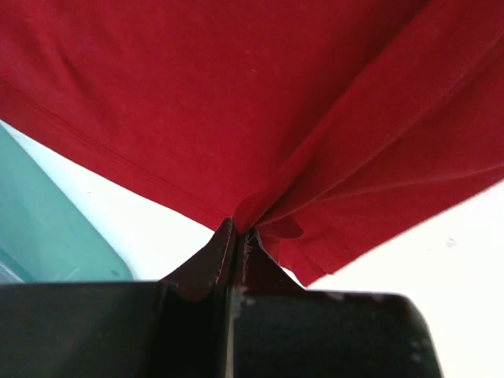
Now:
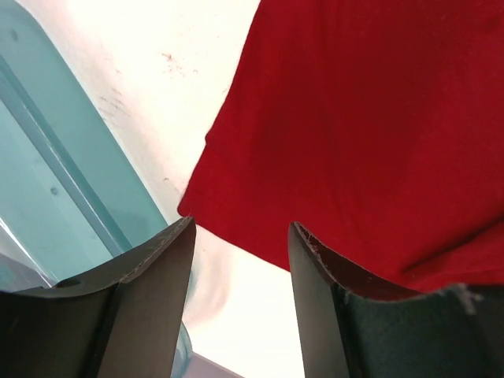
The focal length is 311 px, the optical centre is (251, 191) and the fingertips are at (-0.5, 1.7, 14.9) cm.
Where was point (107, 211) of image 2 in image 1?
[8, 254]
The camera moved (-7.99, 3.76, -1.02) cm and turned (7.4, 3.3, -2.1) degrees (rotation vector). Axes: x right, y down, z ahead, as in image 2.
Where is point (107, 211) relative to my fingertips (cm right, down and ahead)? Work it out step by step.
Match in image 1: (8, 254)
Lens distortion: small
Corrected for the turn = (8, 254) rotated by (-7.4, -3.3, 2.1) degrees = (-35, 291)
Shift in x = -35 - 107 = -142 px
Pixels from centre = -35 - 251 = -286 px
Depth = (focal length · move right - pixels from centre · move ahead) / shift = (311 · (-7.99) - (-286) · (-1.02)) / (-142) = (-2484.89 - 291.72) / (-142) = -2776.61 / (-142) = 19.6 cm
Right of the camera = (x - centre x) · depth / focal length = (107 - 251) · 19.6 / 311 = -9.1 cm
Down from the camera = (y - centre y) · depth / focal length = (211 - 191) · 19.6 / 311 = 1.3 cm
From the fingertips = (right, down, depth) - fingertips = (-9.1, 1.3, 19.6) - (-0.5, 1.7, 14.9) = (-8.6, -0.4, 4.7) cm
Between the fingers? no
